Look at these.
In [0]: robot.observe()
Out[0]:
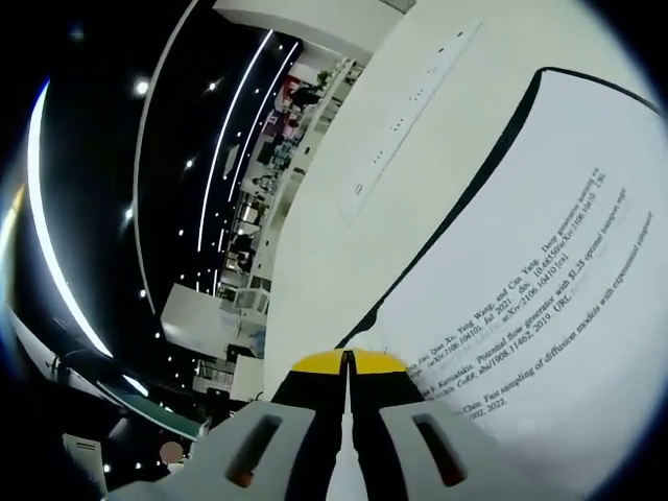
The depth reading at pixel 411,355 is 9.5 centimeters.
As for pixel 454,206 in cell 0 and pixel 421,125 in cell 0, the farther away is pixel 421,125 in cell 0.
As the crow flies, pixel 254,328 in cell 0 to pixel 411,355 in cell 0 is 396.1 centimeters.
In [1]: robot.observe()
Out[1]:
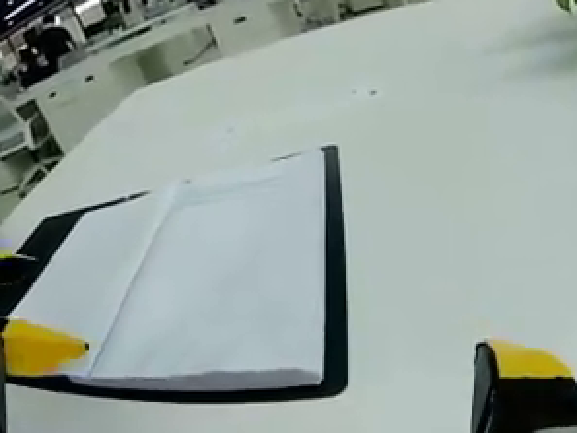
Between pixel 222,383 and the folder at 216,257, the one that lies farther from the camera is the folder at 216,257.
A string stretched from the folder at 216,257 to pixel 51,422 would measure 21.3 centimeters.
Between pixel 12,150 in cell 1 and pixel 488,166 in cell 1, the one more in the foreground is pixel 488,166 in cell 1.
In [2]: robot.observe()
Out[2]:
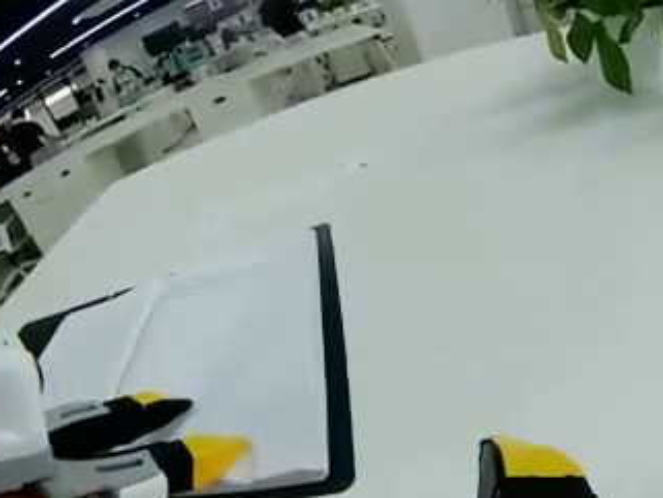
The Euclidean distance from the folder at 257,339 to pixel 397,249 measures 15.8 centimeters.
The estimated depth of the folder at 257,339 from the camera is 34.9 centimeters.
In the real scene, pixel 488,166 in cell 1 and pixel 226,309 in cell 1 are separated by 27.6 centimeters, point to point.
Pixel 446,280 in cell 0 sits 9.3 centimeters from the camera.
